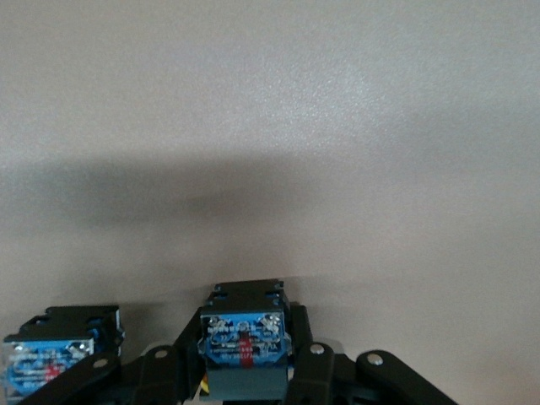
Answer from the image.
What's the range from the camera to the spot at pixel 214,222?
~6.0 inches

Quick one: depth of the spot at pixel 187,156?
~5.7 inches

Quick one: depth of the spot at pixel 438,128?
~5.9 inches

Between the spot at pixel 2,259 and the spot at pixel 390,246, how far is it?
~7.1 inches

